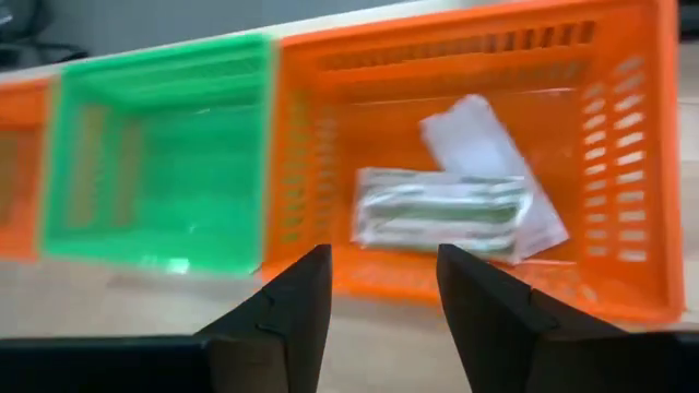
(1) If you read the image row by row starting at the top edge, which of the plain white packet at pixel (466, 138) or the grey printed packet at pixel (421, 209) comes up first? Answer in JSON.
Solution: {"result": "the plain white packet"}
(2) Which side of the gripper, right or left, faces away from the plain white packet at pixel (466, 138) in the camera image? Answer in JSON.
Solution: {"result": "left"}
